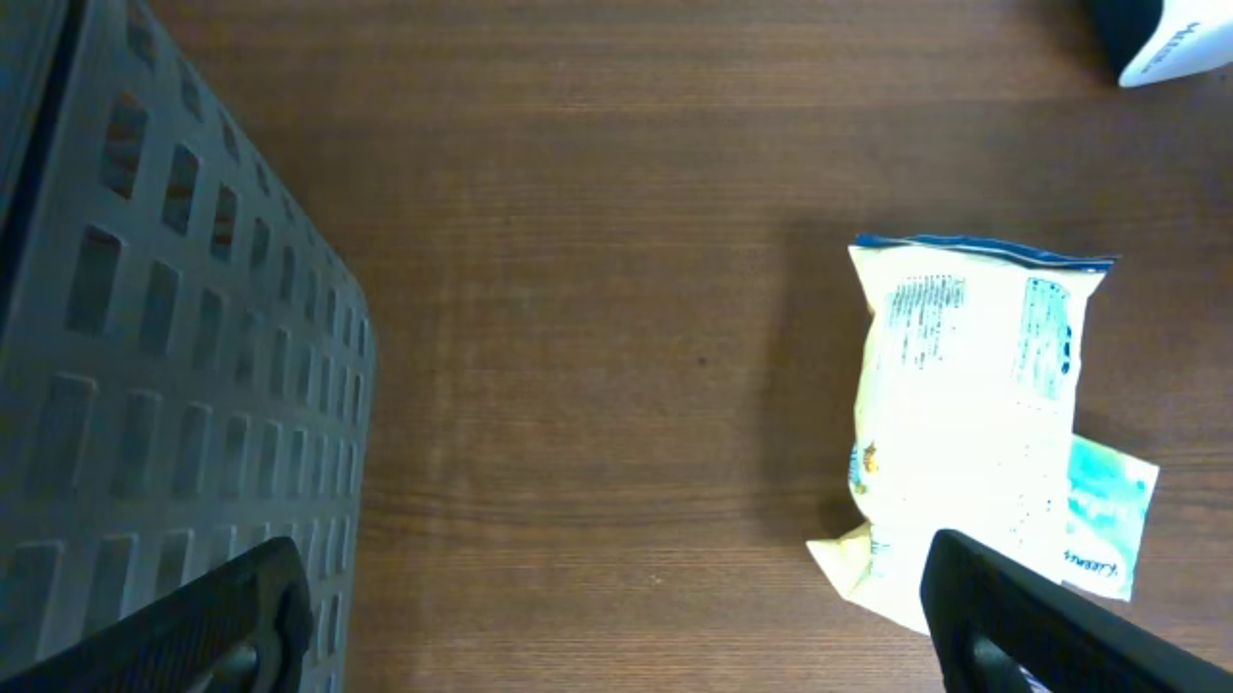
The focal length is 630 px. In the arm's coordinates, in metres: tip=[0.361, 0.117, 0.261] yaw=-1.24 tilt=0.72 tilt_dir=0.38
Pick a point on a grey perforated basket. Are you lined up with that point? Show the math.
Grey perforated basket: pixel (189, 339)
Going straight down, the gripper lands at: (638, 531)
Gap right in the picture ≈ -0.130 m
Gap up in the picture ≈ 0.057 m
Picture right, in the arm's axes = (cos(yaw), sin(yaw)) = (cos(-1.24), sin(-1.24)) = (0.325, -0.946)
Picture up, in the arm's axes = (-sin(yaw), cos(yaw)) = (0.946, 0.325)
Move = gap right · picture right + gap up · picture up = -0.130 · (0.325, -0.946) + 0.057 · (0.946, 0.325) = (0.012, 0.142) m
Target = tip + move = (0.361, 0.117) + (0.012, 0.142) = (0.373, 0.259) m
Distance to move = √(0.012² + 0.142²) = 0.143 m
Lined up (within 0.02 m)? 0.143 ≥ 0.02, so no
